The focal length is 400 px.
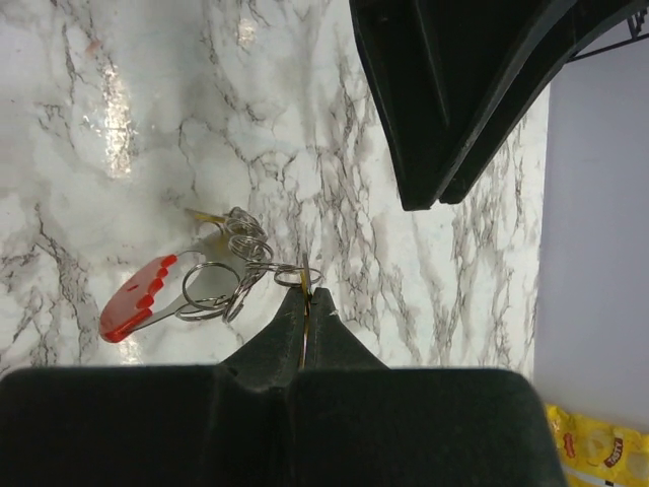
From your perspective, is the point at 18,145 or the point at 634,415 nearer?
the point at 18,145

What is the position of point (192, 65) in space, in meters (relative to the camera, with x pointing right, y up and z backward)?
(-0.100, 0.133, -0.291)

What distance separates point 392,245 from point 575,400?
0.421 m

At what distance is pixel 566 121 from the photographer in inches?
23.69

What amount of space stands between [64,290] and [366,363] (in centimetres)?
24.8

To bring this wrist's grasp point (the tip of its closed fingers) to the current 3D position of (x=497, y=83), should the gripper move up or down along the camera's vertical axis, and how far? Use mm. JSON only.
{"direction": "up", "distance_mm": 74}

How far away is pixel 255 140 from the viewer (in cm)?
32.5

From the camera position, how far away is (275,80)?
33.2 cm

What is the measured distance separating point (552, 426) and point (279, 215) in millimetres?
502

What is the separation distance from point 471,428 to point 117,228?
0.286 meters

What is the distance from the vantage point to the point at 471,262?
0.515m

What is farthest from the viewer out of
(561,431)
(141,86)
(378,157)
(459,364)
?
(561,431)

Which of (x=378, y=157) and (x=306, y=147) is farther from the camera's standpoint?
(x=378, y=157)

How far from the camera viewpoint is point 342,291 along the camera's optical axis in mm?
391

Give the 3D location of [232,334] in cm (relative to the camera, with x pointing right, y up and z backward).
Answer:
(-7.7, -7.2, -32.5)

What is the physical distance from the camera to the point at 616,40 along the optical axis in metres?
0.516

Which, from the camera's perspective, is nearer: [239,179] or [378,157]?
[239,179]

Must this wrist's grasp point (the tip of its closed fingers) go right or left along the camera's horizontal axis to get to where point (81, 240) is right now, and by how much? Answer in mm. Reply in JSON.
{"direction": "left", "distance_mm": 154}

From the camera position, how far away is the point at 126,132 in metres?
0.269

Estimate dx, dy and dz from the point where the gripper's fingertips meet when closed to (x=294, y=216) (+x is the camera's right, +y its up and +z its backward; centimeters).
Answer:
(-2.3, 4.5, -20.4)

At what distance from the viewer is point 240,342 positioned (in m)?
0.330

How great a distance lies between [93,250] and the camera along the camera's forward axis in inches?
10.31

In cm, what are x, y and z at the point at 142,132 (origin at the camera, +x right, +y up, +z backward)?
(-12.8, 7.9, -27.5)

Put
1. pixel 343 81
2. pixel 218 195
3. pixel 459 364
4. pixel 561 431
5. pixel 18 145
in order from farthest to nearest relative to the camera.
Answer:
pixel 561 431
pixel 459 364
pixel 343 81
pixel 218 195
pixel 18 145

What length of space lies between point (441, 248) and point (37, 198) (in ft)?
1.297

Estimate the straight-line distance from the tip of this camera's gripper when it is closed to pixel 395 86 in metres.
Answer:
0.087

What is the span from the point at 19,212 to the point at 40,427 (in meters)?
0.265
